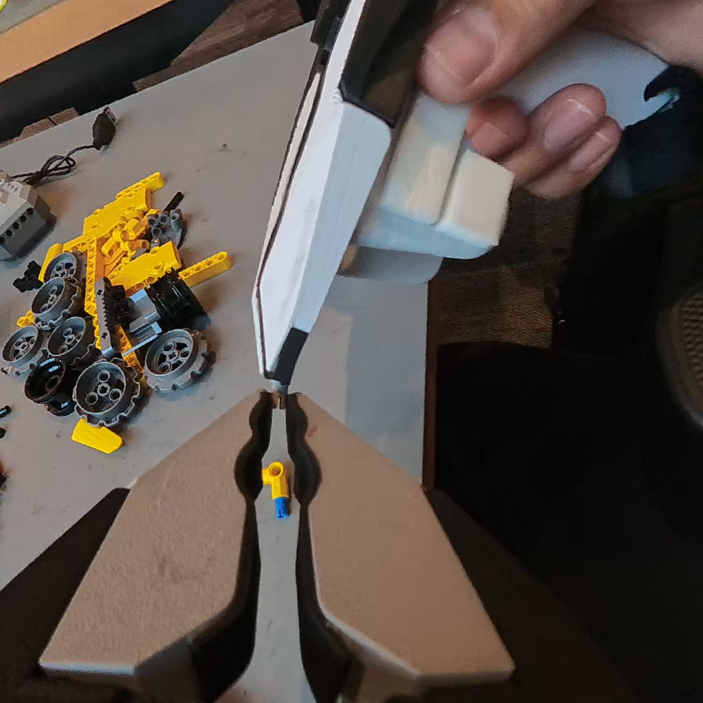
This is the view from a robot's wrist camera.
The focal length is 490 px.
### Given the point at (461,125) and the point at (624,379), return the one farther from the camera.
the point at (624,379)

### Need depth of the point at (399,226) from the camera. In mm, please.
about 139 mm

### Let me know the depth of the point at (683,157). In mm, please.
about 192 mm

### camera to the point at (679,99) distance pls
In mm, please.
about 184 mm

### How much is the distance from the point at (553,223) to the point at (679,99), in mm?
about 1072 mm

### What's the camera depth reading for the point at (553,223), in mm?
about 1193 mm

### What's the distance to the point at (453,559) from the camera position, in mm?
about 78 mm

